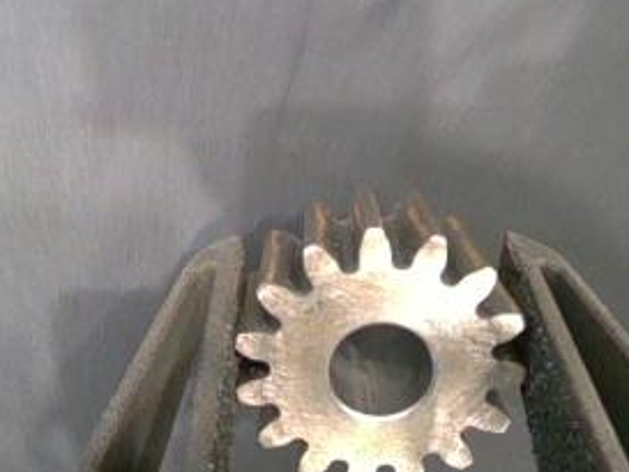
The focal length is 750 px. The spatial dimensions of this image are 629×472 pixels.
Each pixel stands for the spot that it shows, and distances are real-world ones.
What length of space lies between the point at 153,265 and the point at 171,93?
0.033 meters

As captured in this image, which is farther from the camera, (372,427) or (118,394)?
(372,427)

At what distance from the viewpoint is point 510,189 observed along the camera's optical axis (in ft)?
0.461

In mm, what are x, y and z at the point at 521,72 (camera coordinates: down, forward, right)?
(-29, 135, 36)

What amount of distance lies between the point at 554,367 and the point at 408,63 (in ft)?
0.210

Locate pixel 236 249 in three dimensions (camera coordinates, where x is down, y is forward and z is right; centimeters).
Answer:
(0.2, 12.1, -1.3)

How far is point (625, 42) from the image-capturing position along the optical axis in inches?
5.30

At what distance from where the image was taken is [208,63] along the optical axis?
0.134 meters

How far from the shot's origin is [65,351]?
14.8cm

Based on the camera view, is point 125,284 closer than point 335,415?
No

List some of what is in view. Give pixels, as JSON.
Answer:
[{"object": "smaller gear", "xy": [376, 369]}]

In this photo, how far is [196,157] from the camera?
0.453ft

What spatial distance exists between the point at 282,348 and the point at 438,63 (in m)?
0.061

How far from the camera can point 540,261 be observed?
11.1 cm

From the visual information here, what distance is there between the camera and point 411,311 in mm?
104

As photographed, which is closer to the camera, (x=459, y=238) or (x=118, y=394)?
(x=118, y=394)

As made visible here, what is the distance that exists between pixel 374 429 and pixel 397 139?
5.4 centimetres

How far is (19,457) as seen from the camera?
15.4 centimetres
